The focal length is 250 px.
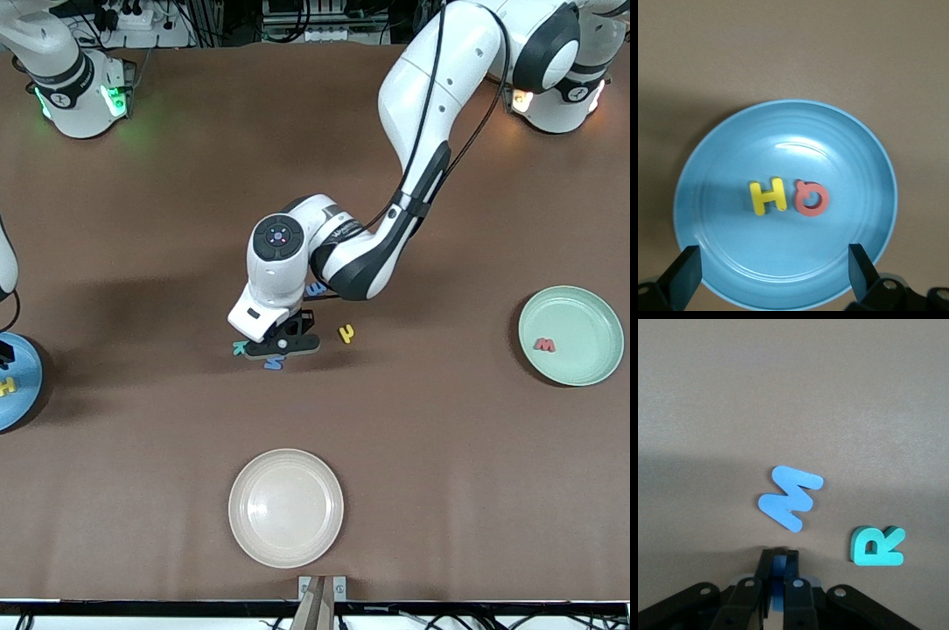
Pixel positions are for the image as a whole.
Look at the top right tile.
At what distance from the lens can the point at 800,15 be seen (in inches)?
8.49

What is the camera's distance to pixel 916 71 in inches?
9.59

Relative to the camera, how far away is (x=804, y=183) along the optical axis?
231 mm

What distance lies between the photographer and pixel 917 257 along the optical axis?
0.281 m

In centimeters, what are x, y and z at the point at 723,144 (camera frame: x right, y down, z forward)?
(-5.8, -0.9, 21.0)

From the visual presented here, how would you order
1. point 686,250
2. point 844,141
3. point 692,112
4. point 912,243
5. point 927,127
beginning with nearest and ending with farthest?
point 686,250, point 692,112, point 844,141, point 927,127, point 912,243

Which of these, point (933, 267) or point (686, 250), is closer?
point (686, 250)

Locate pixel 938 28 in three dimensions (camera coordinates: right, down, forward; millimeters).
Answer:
(140, -122, 240)

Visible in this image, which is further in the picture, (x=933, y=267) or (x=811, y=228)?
(x=933, y=267)

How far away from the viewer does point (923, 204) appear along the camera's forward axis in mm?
271

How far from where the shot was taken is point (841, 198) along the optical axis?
24.6 centimetres

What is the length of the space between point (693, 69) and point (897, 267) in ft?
0.947

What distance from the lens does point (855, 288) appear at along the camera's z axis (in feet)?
0.426

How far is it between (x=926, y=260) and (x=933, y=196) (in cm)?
7.6

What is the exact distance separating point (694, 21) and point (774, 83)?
8.0 cm

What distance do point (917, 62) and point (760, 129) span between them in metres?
0.166

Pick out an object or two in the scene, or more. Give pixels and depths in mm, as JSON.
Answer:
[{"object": "blue plate", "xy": [713, 260], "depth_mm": 225}]

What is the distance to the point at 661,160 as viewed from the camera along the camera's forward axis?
21.5cm
